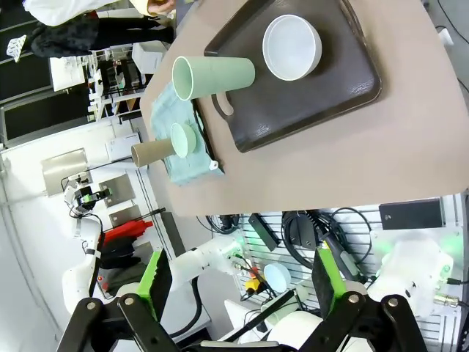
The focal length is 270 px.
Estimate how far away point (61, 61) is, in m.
2.375
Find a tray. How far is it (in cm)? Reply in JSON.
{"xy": [274, 108], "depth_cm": 53.8}
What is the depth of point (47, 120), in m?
3.214
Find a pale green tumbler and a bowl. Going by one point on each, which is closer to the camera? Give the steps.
Pale green tumbler: at (199, 76), depth ≈ 45.4 cm
Bowl: at (183, 135), depth ≈ 80.1 cm
Depths: 45.4 < 80.1
Closer to the camera: pale green tumbler
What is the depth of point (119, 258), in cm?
371.1
